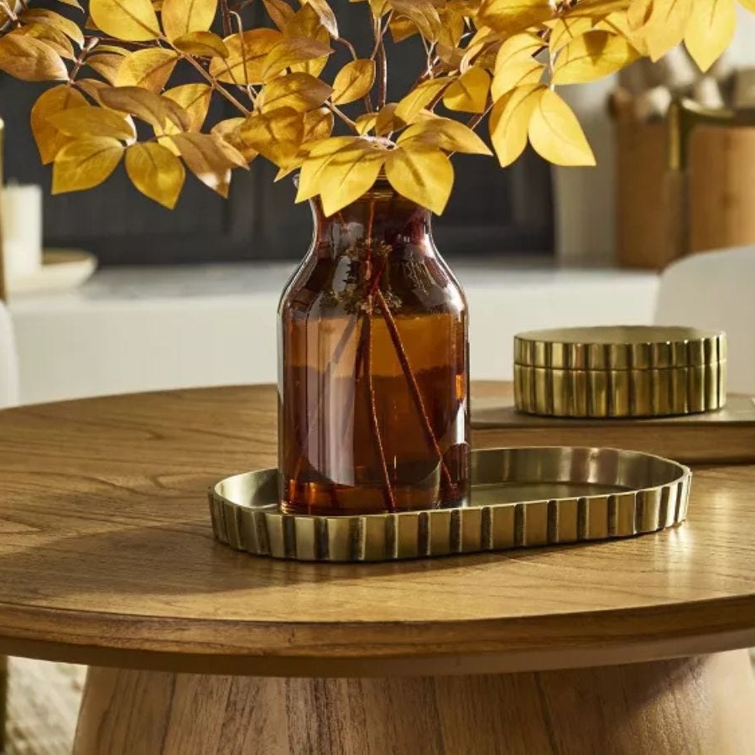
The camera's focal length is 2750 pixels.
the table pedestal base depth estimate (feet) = 6.4
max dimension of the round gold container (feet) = 0.6
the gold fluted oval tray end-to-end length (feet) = 1.1
